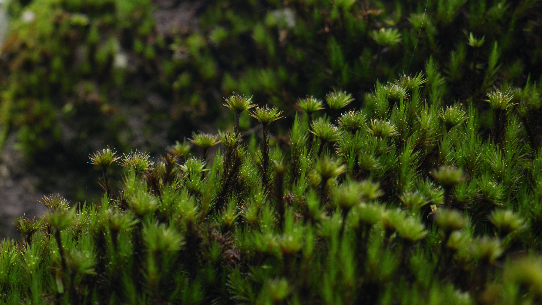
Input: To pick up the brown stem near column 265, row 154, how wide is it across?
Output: around 0.2 centimetres
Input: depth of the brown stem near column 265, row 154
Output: around 11.1 centimetres
